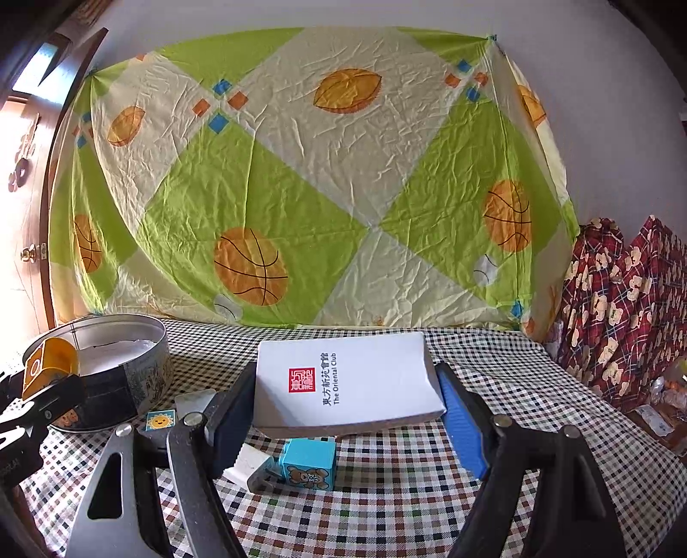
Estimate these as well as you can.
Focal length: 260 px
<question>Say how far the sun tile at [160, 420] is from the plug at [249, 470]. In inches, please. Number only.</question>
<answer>4.1</answer>
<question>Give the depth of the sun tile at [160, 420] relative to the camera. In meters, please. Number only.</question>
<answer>0.183</answer>
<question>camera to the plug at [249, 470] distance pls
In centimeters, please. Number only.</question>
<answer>16.2</answer>
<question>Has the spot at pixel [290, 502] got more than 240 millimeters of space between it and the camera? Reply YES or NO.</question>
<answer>NO.</answer>
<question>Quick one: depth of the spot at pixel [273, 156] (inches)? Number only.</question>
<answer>17.4</answer>
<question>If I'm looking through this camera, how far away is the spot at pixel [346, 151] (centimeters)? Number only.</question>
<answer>45.1</answer>
